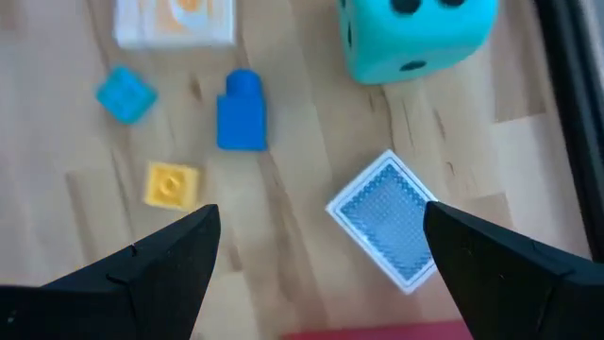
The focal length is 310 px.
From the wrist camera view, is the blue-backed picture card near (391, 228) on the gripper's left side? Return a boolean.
false
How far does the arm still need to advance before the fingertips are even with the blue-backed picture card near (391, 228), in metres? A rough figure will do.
roughly 0.10 metres
